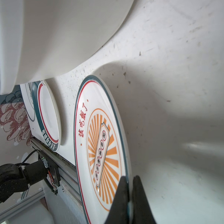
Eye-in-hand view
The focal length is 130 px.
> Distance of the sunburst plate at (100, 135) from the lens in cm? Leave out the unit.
15.6
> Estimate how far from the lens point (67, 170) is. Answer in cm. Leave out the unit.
35.1
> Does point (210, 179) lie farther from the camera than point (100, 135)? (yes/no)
no
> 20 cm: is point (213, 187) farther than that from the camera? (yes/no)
no
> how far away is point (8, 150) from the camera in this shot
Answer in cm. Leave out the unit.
70.0
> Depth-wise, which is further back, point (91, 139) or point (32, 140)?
point (32, 140)
